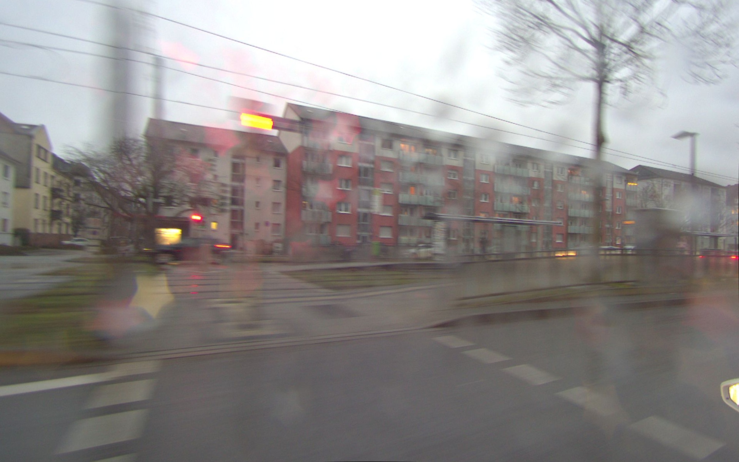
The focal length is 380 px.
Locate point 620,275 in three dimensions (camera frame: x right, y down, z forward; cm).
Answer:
(647, 105, 988)

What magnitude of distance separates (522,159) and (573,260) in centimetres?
5403

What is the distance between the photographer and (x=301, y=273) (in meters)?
13.8

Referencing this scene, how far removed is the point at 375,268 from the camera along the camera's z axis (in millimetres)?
16888

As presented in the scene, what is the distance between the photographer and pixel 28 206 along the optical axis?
50659 mm

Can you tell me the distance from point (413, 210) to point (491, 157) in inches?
582

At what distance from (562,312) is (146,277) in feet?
36.3

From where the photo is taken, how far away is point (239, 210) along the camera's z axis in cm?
4650

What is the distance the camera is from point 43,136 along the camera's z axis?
55.3 meters

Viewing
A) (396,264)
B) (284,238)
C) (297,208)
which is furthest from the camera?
(297,208)

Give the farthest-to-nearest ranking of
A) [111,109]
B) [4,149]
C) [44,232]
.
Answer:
1. [44,232]
2. [4,149]
3. [111,109]

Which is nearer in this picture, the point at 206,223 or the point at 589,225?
the point at 589,225

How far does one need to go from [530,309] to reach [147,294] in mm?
7855

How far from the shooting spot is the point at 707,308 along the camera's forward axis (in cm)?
872

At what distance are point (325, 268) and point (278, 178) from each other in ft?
109

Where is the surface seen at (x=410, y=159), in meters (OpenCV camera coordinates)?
(4.97, -9.21, 49.26)

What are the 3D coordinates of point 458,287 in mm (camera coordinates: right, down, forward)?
(1740, 1050, 7648)

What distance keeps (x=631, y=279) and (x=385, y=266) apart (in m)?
9.57

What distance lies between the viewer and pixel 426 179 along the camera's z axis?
4961 cm

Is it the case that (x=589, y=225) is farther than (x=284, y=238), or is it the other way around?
(x=284, y=238)

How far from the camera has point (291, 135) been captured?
6070 mm

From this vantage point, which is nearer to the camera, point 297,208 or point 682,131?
point 682,131

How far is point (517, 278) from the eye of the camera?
8.29m
